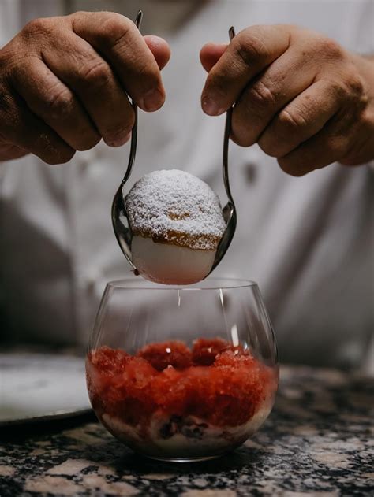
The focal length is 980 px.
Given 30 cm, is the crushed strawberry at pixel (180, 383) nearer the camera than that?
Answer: No
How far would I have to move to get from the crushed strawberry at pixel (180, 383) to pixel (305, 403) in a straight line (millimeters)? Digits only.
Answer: 179
